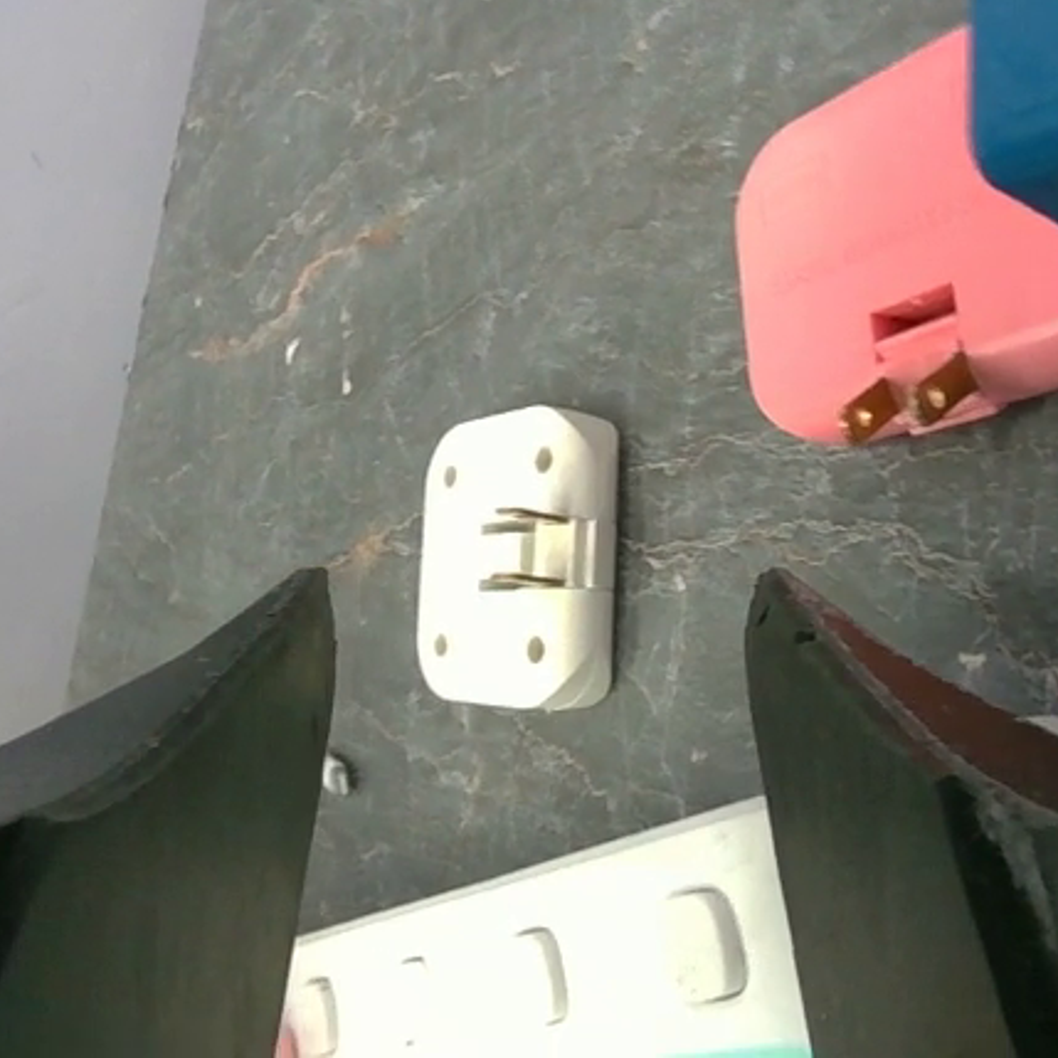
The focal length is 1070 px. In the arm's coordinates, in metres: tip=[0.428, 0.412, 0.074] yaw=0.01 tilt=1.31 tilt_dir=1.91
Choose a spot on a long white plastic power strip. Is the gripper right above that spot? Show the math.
Long white plastic power strip: at (605, 958)
Spot straight below the gripper: (809, 624)
Error right in the image ≈ -0.024 m
Error up in the image ≈ -0.055 m
Image right, in the arm's axes = (cos(yaw), sin(yaw)) = (cos(0.01), sin(0.01)) = (1.000, 0.010)
Image up, in the arm's axes = (-sin(yaw), cos(yaw)) = (-0.010, 1.000)
Move = error right × image right + error up × image up = -0.024 × (1.000, 0.010) + (-0.055) × (-0.010, 1.000) = (-0.023, -0.055) m
New position = tip + move = (0.428, 0.412) + (-0.023, -0.055) = (0.405, 0.357) m
Distance to move = √((-0.023)² + (-0.055)²) = 0.060 m
Lined up (within 0.02 m)? 0.060 ≥ 0.02, so no
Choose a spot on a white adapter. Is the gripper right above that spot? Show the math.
White adapter: at (516, 538)
Spot straight below the gripper: (809, 624)
Error right in the image ≈ -0.064 m
Error up in the image ≈ 0.023 m
Image right, in the arm's axes = (cos(yaw), sin(yaw)) = (cos(0.01), sin(0.01)) = (1.000, 0.010)
Image up, in the arm's axes = (-sin(yaw), cos(yaw)) = (-0.010, 1.000)
Move = error right × image right + error up × image up = -0.064 × (1.000, 0.010) + 0.023 × (-0.010, 1.000) = (-0.064, 0.022) m
New position = tip + move = (0.428, 0.412) + (-0.064, 0.022) = (0.364, 0.434) m
Distance to move = √((-0.064)² + 0.022²) = 0.068 m
Lined up (within 0.02 m)? 0.068 ≥ 0.02, so no
